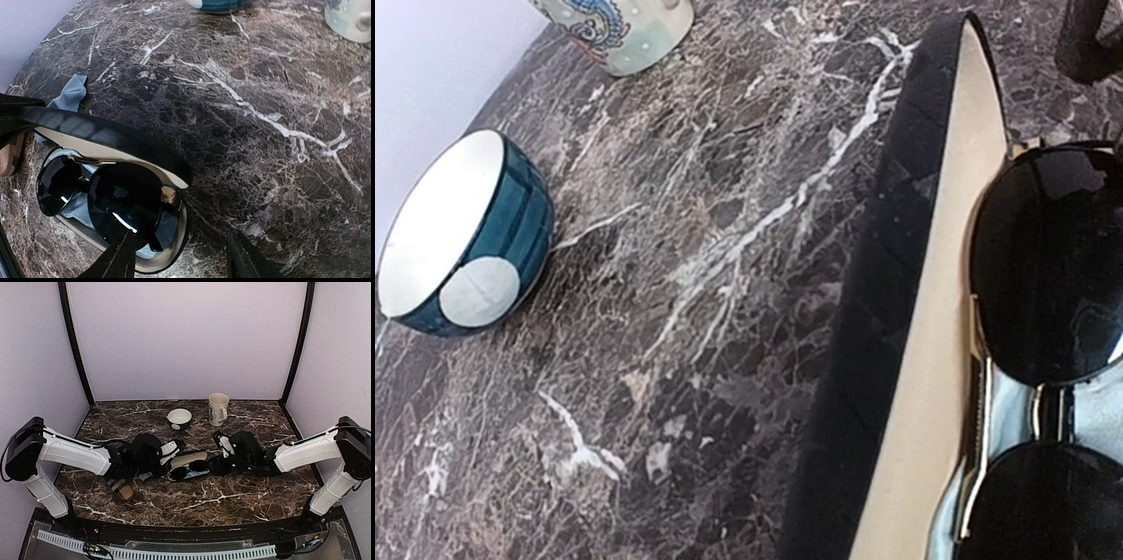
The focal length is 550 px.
From the lens, the lid seen at (881, 348) is about 3.0 inches away.
The z-distance from the camera to point (418, 125) is 17.2 inches.
Checking point (539, 206) against point (1061, 449), the one with less depth is point (1061, 449).
Measured from the camera, the farther of point (411, 473) and point (1066, 277) is point (411, 473).
The range from the camera to point (482, 108) is 17.8 inches.
